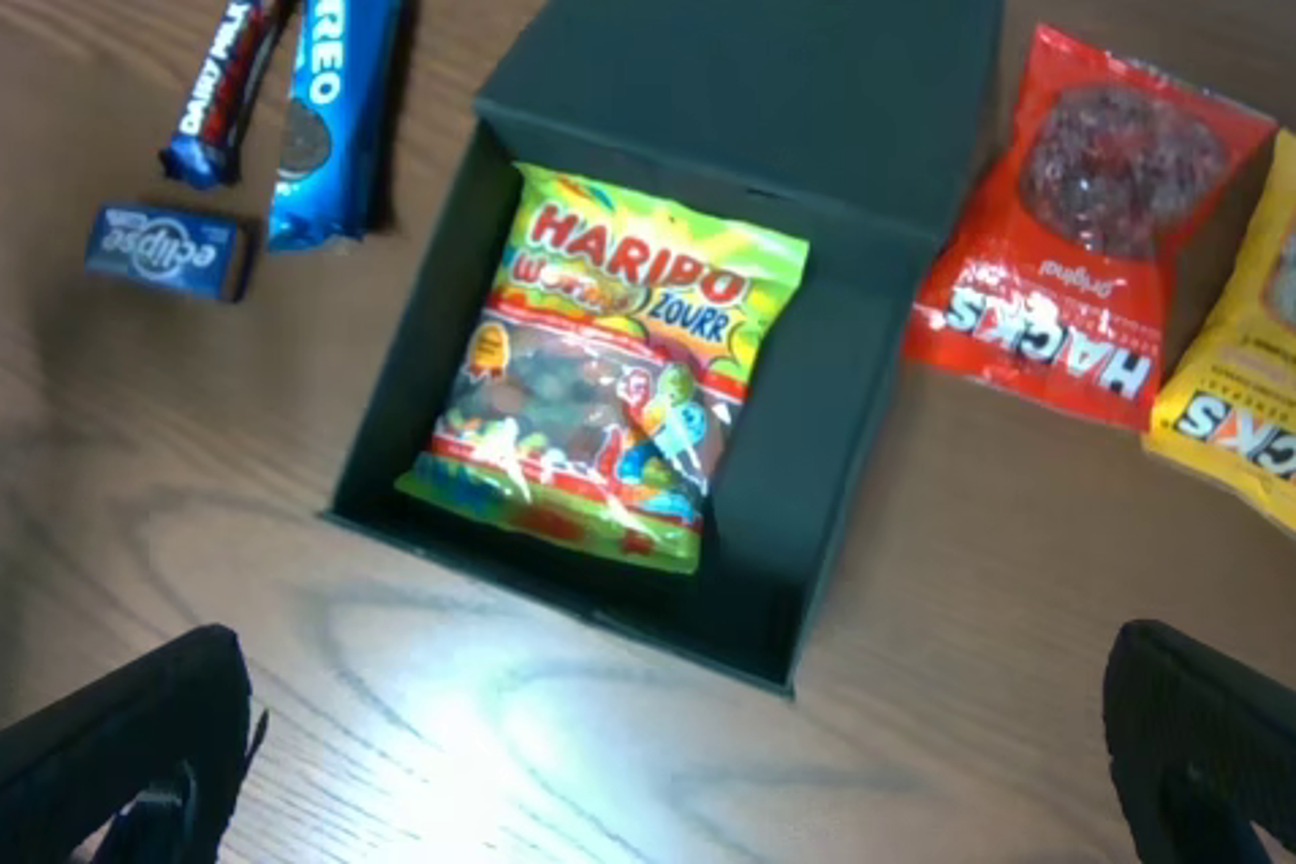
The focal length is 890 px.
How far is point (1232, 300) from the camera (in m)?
0.381
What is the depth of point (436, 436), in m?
0.411
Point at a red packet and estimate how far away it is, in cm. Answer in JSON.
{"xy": [1047, 289], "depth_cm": 38.4}
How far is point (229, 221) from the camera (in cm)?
46.2
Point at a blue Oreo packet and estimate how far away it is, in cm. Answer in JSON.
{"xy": [330, 156], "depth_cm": 41.8}
